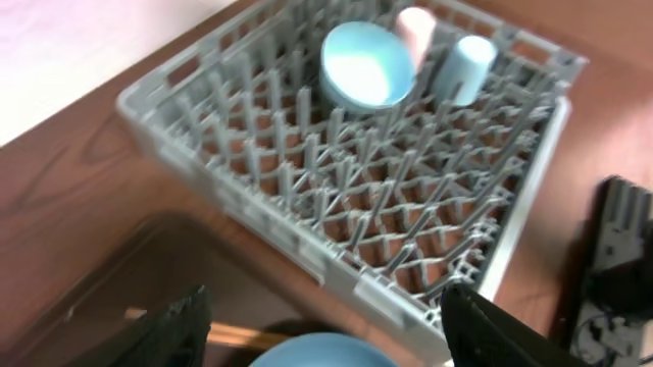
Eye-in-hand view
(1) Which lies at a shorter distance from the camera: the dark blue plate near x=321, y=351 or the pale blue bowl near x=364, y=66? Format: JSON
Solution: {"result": "dark blue plate"}
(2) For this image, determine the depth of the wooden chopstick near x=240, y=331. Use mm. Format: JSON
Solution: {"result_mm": 358}
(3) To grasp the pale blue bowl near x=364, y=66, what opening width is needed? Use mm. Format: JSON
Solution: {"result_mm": 119}
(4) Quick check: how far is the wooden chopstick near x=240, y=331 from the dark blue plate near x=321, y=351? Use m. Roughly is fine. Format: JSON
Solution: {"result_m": 0.09}
